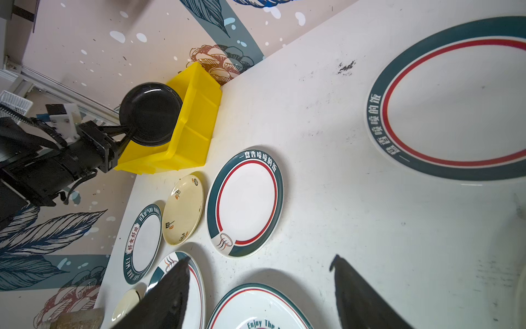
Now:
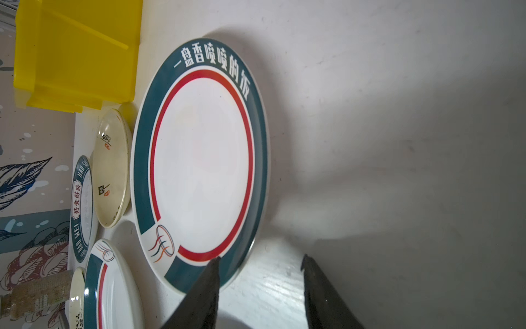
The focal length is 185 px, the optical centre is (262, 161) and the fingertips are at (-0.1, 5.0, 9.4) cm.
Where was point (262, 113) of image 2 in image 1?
[283, 176]
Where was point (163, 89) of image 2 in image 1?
[232, 166]
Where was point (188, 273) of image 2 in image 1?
[242, 249]
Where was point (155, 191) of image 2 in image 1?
[219, 217]
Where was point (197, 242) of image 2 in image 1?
[245, 236]
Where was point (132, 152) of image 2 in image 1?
[210, 196]
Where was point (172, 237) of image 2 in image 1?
[230, 237]
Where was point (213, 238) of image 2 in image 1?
[254, 232]
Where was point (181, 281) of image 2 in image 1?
[239, 253]
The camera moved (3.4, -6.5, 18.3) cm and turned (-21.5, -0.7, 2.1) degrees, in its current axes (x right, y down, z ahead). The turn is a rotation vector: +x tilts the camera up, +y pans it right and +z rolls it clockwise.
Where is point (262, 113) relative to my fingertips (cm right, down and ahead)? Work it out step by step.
Same point in image 1: (283, 176)
Lens distortion: small, but non-square pixels can throw off triangulation
Depth ≈ 9.6 cm
Right of the camera ≈ 0.0 cm
Down from the camera ≈ -2.3 cm
From the fingertips = (right, down, depth) - fingertips = (0.0, -2.3, 9.6) - (-0.1, 5.0, 9.4) = (0.1, -7.3, 0.2) cm
Between the fingers? no
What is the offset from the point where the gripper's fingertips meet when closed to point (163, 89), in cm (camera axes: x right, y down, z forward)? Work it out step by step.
Same point in image 1: (232, 166)
Lens distortion: small
Without the rotation = (232, 166) rotated by (21.5, 0.7, -2.1) degrees = (231, 95)
Shift in x = 231 - 163 = 68 px
Pixels from centre = 231 - 262 = -31 px
Depth = (focal length × move right - pixels from centre × move ahead) / shift = (185 × 3.4 - (-31) × 18.3) / 68 = (629 - (-567.3)) / 68 = 1196.3 / 68 = 17.6 cm
Right of the camera ≈ -9.4 cm
Down from the camera ≈ -6.5 cm
From the fingertips = (right, down, depth) - fingertips = (-9.4, -6.5, 17.6) - (-0.1, 5.0, 9.4) = (-9.3, -11.5, 8.2) cm
Between the fingers? no
